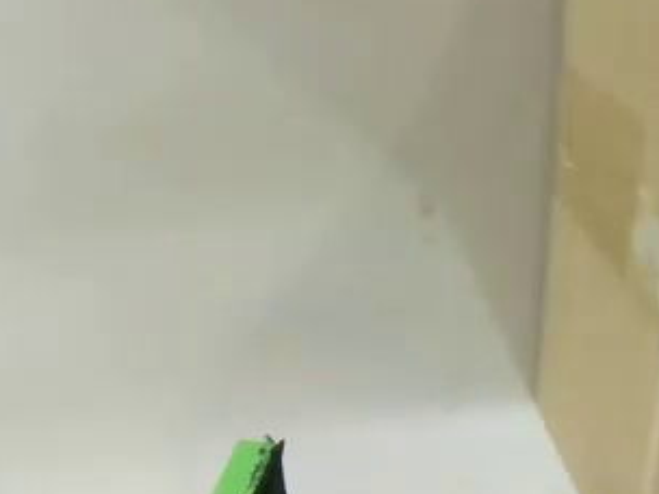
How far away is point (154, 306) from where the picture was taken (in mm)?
285

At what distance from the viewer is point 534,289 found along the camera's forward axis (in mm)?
297

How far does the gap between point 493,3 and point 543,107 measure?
0.138ft

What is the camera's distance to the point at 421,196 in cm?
27.6

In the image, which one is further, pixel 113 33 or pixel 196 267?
pixel 196 267

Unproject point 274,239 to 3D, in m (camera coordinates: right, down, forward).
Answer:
(-0.020, -0.003, 0.278)

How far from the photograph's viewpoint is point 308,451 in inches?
12.59

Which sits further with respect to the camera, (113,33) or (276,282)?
(276,282)

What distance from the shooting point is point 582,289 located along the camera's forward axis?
252 mm

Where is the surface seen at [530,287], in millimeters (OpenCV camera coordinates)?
(77, 15, 296)

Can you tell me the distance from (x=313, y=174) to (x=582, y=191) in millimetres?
91

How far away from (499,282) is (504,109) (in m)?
0.068

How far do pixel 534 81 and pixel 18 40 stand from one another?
175 millimetres

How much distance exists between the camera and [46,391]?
29.6cm

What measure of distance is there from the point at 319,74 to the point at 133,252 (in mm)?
91

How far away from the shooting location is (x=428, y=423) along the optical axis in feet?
1.050

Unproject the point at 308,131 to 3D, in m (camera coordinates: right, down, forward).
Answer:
(-0.007, -0.039, 0.263)

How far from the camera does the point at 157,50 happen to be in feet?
0.810

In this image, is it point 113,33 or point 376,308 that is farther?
point 376,308

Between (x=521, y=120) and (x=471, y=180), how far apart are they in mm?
28

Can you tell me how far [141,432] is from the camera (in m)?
0.308
